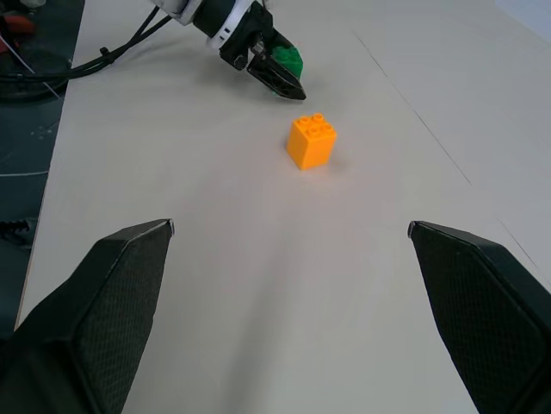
what is distance of the spot at <119, 345> to the camera
(in centimetres) A rough figure will do.
7 cm
What's the depth to the spot at <312, 299>? (in centimetres) A rough figure will do.
25 cm
Let me know the depth of the spot at <262, 247>. (in centimetres) A rough figure will do.
27 cm
Report the depth value at the spot at <151, 238>. (in centimetres) A rough figure will do.
9 cm
Along the viewing direction, how far away is the spot at <322, 280>? (in centimetres) A rough figure will do.
26 cm
